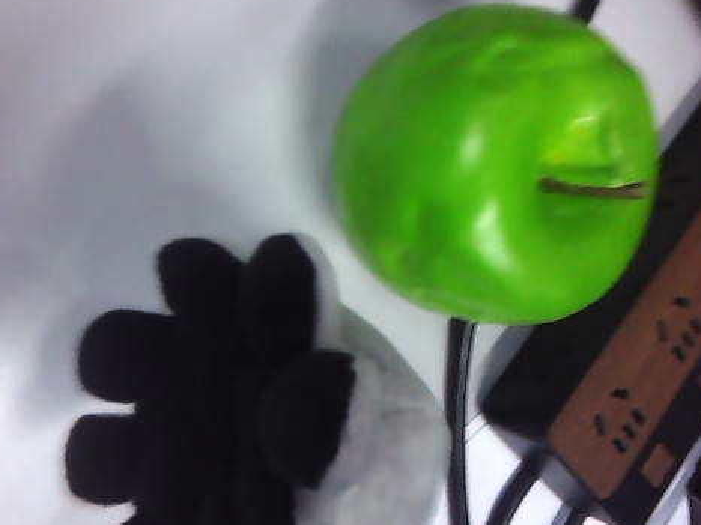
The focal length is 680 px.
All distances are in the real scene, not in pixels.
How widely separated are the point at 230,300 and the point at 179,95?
7.9cm

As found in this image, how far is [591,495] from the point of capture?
0.24 m

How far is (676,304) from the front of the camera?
0.813ft

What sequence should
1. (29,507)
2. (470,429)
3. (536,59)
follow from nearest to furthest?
(536,59) → (29,507) → (470,429)

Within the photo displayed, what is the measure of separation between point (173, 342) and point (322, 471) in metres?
0.04

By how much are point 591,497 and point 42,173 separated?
8.04 inches

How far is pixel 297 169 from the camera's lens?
19.4 centimetres

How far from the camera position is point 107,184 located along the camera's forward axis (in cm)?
16.7

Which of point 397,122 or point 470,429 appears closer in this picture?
point 397,122

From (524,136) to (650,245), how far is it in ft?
0.42

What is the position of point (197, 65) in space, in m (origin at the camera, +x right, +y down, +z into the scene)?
(-0.038, -0.049, 0.174)

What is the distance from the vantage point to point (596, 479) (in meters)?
0.24

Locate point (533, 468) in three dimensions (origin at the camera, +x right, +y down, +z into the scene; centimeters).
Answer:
(7.2, 8.1, 26.6)

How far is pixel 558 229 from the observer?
0.16 meters

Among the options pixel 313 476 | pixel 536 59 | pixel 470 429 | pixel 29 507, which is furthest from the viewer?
pixel 470 429

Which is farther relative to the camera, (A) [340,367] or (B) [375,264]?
(B) [375,264]

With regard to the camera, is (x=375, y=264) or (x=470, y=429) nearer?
(x=375, y=264)

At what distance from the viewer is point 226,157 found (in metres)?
0.18

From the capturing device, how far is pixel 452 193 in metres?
0.15

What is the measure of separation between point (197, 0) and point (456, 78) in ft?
0.23

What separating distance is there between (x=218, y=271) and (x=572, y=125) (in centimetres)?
8.7

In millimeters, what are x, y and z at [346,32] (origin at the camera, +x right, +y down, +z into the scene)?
(-1, -64, 194)

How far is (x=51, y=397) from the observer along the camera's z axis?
0.555ft
